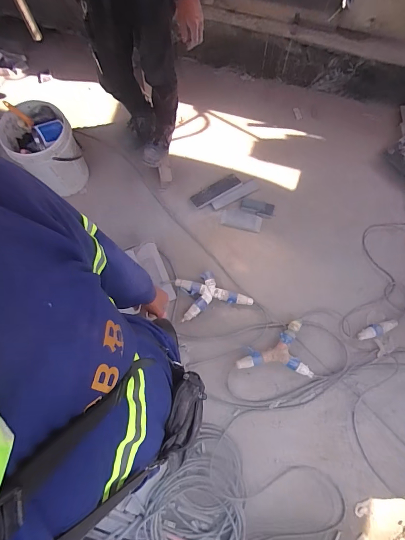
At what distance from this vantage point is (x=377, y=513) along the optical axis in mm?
1224

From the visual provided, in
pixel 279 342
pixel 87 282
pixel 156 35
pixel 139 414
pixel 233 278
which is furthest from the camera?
pixel 233 278

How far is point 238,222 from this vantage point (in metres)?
1.68

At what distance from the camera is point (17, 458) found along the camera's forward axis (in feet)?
0.68

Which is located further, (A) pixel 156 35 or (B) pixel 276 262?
(B) pixel 276 262

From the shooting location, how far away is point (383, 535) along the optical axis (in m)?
1.20

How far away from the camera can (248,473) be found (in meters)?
1.28

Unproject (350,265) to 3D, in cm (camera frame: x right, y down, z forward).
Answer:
(74.1, -1.9, 162.2)

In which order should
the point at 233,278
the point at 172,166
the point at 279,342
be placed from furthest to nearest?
the point at 172,166
the point at 233,278
the point at 279,342

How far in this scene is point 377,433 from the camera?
1.32 m

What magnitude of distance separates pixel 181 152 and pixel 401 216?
120.3cm

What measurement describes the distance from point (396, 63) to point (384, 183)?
1.852 feet

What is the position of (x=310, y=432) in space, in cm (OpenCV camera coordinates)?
(47.0, 71.0, 134.2)

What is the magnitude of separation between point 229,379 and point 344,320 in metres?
0.61

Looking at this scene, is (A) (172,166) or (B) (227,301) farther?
(A) (172,166)

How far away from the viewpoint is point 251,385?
1.42 meters

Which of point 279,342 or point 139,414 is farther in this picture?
point 279,342

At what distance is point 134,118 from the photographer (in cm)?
177.0

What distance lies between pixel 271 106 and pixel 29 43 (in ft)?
5.32

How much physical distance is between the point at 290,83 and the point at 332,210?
79.1cm

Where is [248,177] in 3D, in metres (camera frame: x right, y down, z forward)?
(0.245, -0.488, 1.777)

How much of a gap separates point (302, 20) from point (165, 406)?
2.03m

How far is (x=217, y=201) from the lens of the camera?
1704 mm
